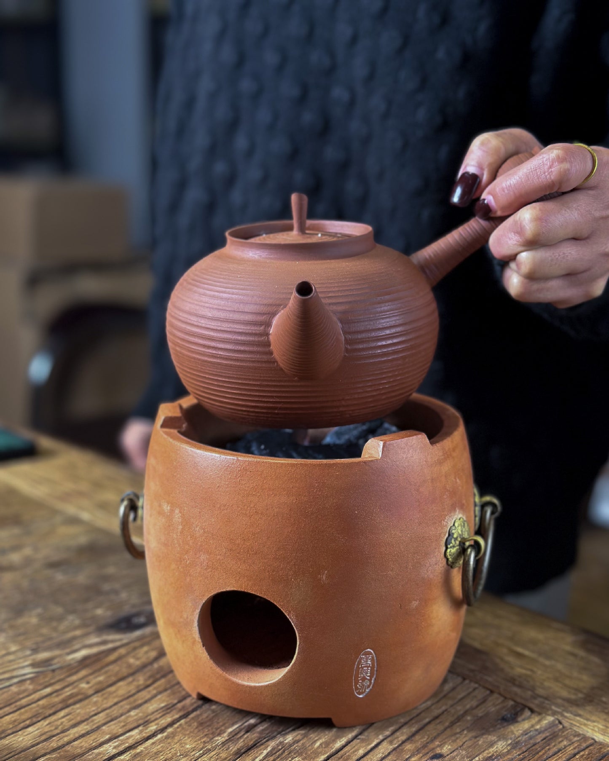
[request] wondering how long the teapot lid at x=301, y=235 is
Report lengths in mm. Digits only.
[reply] 71
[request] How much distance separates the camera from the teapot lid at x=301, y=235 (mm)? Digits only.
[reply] 626
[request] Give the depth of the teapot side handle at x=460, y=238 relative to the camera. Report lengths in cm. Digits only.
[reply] 63.2
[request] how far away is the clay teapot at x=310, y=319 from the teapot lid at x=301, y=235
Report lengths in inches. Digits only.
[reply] 3.2
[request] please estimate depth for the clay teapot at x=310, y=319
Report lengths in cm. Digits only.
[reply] 55.8
